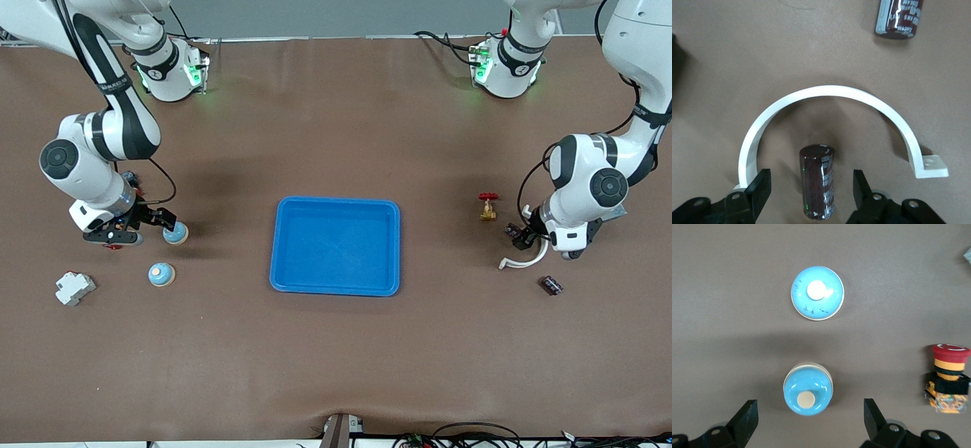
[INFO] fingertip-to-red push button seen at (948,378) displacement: 0.156 metres to the right; 0.007 metres up; 0.041 metres forward
